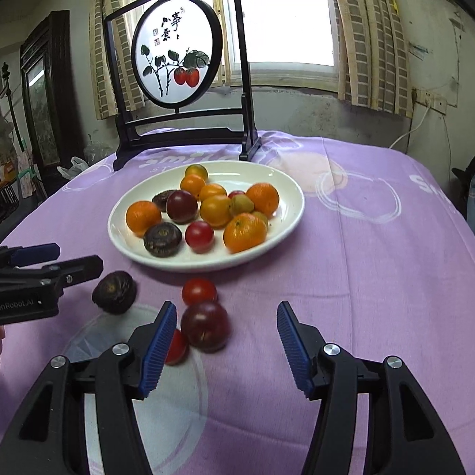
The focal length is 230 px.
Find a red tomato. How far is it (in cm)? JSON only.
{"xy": [196, 291], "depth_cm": 18.8}
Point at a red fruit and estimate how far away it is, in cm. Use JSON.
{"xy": [178, 348], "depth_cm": 15.3}
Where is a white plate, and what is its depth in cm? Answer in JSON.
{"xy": [235, 175], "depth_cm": 35.9}
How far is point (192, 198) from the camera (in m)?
0.273
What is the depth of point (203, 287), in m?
0.189
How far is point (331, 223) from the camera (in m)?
0.267
